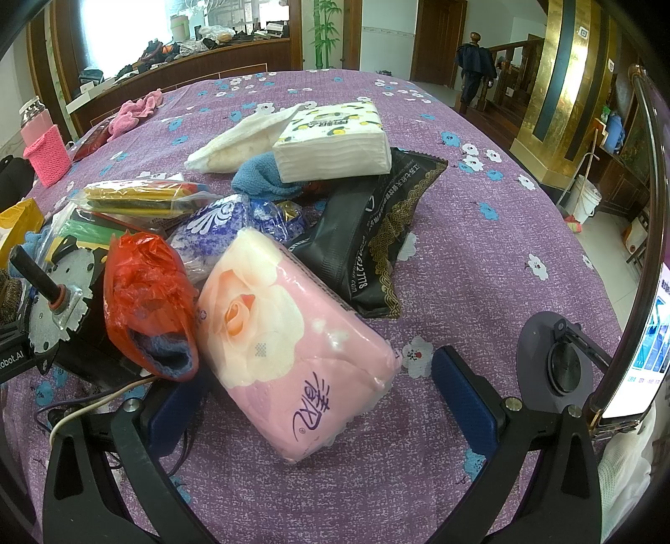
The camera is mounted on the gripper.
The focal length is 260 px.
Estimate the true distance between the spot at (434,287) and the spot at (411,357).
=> That's roughly 0.044 meters.
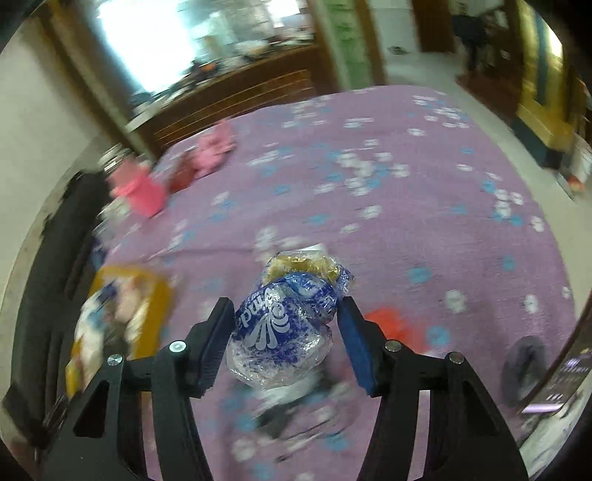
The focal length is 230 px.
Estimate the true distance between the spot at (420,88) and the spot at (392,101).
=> That's roughly 0.137 meters.
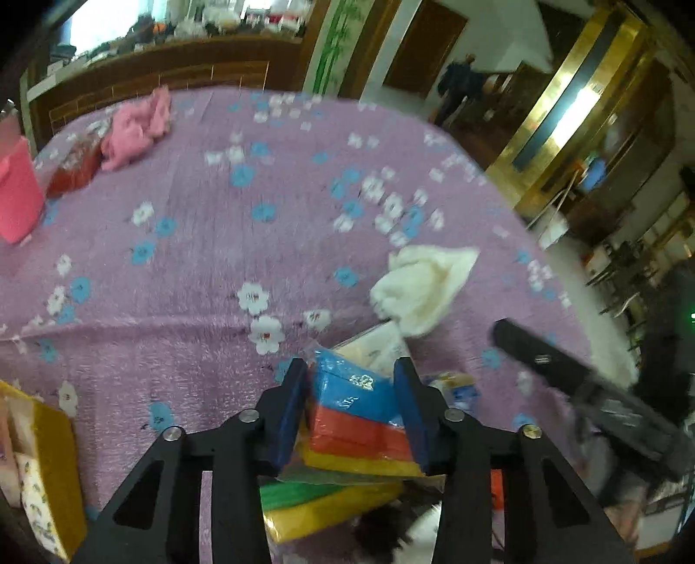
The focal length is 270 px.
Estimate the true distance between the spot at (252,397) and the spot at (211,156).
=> That's roughly 0.242 meters.
